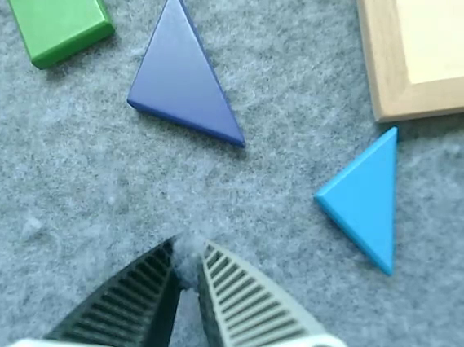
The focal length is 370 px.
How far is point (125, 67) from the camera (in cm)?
14.5
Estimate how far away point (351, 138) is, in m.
0.128
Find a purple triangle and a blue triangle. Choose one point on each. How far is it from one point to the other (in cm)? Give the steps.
Purple triangle: pixel (183, 76), depth ≈ 13.1 cm
Blue triangle: pixel (367, 199), depth ≈ 11.7 cm
Gap across the image ≈ 7.3 cm
Depth gap = 13.1 - 11.7 = 1.4 cm
Total distance = sqrt(gap across the image^2 + depth gap^2) = sqrt(7.3^2 + 1.4^2) = 7.4 cm
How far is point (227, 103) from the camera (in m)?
0.128
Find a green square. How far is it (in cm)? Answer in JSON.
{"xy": [60, 20], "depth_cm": 14.2}
